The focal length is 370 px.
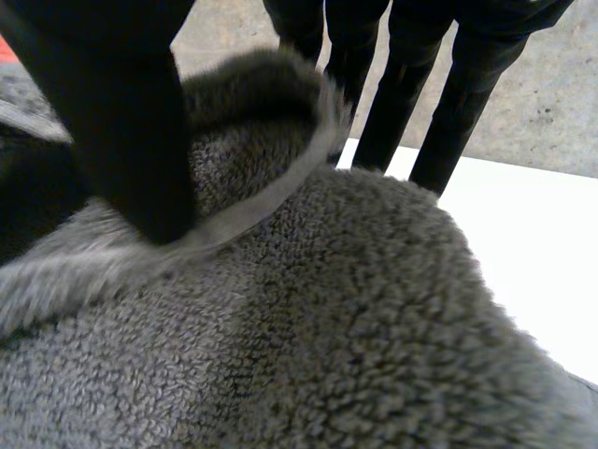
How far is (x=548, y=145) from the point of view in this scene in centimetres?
48.7

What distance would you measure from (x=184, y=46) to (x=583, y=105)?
64.4 cm

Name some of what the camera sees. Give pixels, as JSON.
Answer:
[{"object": "towel", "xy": [327, 327]}]

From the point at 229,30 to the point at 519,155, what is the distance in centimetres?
50.6

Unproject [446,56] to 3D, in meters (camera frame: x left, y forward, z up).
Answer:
(-0.208, 0.506, 0.228)

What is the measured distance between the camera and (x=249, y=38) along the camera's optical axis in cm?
62.5

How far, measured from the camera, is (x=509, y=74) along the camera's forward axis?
0.481m

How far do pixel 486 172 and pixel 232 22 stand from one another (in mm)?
477

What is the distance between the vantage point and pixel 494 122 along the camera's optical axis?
1.665 feet

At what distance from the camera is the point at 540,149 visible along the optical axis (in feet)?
1.619

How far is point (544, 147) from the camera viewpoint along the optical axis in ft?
1.609

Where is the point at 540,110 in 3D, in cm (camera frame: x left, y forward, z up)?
(-32.2, 47.9, 14.5)

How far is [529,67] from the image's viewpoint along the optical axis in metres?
0.470

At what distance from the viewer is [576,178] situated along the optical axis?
478mm
